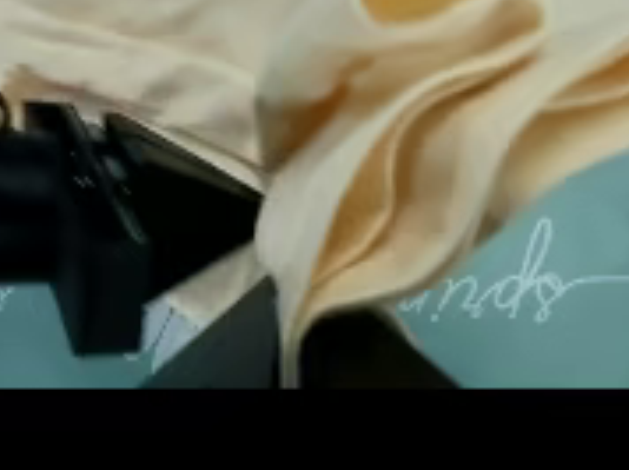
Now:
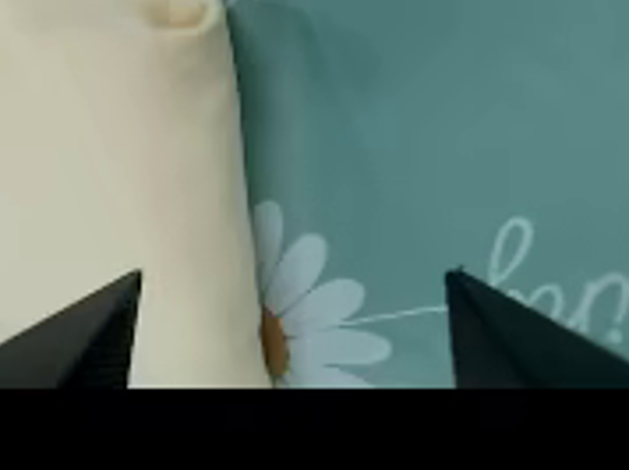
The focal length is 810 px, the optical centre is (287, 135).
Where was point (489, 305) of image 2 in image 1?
on the gripper
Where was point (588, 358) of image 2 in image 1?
on the gripper
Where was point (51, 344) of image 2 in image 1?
on the gripper
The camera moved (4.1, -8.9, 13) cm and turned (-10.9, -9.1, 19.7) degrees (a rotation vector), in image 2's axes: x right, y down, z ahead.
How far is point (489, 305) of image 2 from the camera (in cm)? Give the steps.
In image 1: it moves with the camera, so can't triangulate
Depth ≈ 17.1 cm
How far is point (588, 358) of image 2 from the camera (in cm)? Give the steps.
In image 1: it moves with the camera, so can't triangulate
Depth ≈ 14.3 cm
